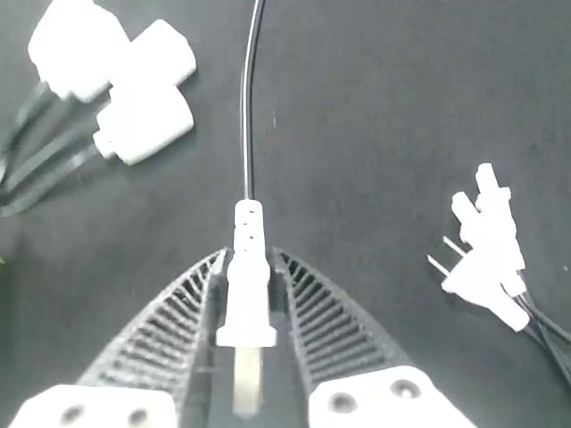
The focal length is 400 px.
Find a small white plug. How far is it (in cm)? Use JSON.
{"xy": [159, 55], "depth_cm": 25.4}
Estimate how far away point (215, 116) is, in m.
0.252
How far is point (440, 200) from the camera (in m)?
0.219
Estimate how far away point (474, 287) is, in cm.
19.8
